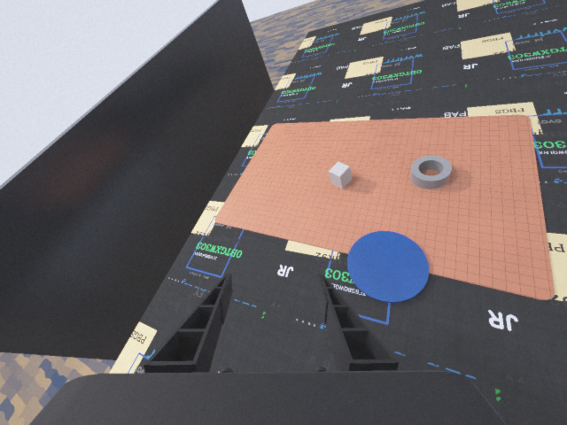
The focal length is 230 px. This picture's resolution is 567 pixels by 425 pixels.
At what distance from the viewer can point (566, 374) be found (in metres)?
0.202

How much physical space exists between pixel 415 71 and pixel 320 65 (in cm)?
28.4

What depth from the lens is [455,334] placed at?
24.2 cm

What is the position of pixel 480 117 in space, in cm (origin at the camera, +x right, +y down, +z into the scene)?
(33.5, -16.2, 38.9)

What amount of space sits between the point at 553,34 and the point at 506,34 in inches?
2.95

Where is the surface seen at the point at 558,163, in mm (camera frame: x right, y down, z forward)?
(369, -66, 306)

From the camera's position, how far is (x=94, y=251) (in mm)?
517

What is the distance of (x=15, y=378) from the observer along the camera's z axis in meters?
1.364

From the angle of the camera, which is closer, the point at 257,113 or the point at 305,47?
the point at 305,47

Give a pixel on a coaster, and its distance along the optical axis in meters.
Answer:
(388, 266), 0.297 meters

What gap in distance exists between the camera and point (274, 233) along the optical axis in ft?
1.282

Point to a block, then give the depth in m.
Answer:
(340,174), 0.372 m

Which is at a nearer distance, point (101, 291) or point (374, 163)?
point (374, 163)

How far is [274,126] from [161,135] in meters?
0.320

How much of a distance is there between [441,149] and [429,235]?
16.6cm

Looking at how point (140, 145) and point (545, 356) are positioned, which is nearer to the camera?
point (545, 356)

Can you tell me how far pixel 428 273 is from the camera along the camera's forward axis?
278 millimetres

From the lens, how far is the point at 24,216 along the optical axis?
414mm

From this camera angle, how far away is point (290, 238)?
0.374 metres
